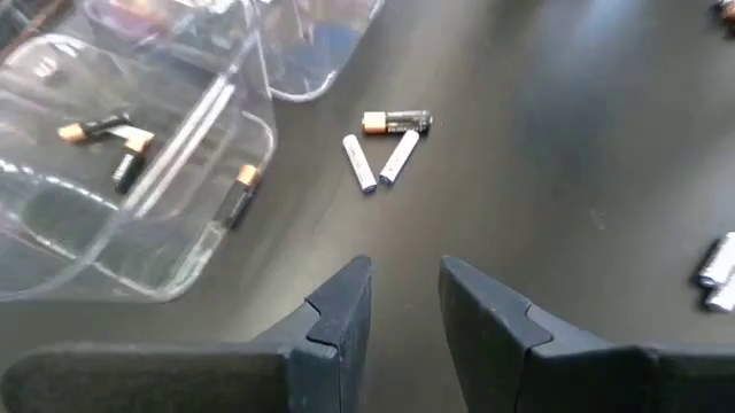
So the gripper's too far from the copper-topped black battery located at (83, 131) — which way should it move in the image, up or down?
up

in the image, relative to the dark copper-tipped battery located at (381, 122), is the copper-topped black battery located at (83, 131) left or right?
left

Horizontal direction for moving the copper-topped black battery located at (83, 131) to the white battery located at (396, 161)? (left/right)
right

